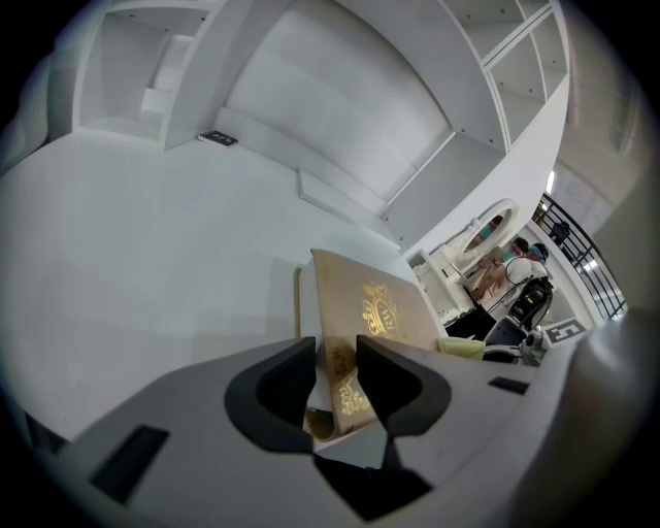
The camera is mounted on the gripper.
Between the spot at x=367, y=196 and the spot at x=326, y=334, the more distant from the lens is the spot at x=367, y=196.
The distance between the camera and the spot at x=347, y=366 comes out to 10.2cm.
The range from the camera to the spot at x=350, y=362 is 10.6cm.
The depth of the spot at x=326, y=155 is 45.9cm.
From the lens, the spot at x=345, y=217 is about 40.2cm away.
The spot at x=348, y=218 lies at roughly 40.5cm from the camera.
